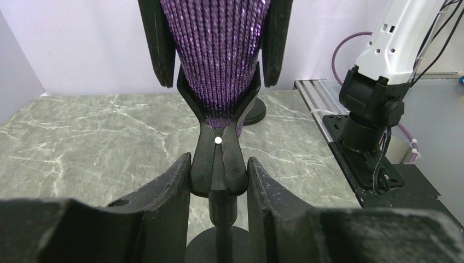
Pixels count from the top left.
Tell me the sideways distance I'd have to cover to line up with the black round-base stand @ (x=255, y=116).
0.055 m to the right.
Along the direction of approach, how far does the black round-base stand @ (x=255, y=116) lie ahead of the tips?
The black round-base stand @ (x=255, y=116) is 0.273 m ahead.
